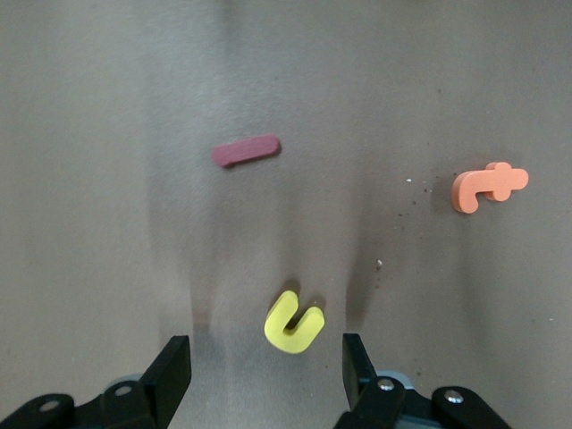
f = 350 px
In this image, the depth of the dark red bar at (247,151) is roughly 151 mm.
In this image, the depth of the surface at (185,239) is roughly 160 mm.
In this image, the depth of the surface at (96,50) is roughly 148 mm.
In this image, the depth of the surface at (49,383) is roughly 173 mm.
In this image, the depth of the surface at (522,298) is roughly 162 mm.
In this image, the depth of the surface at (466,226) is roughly 157 mm.
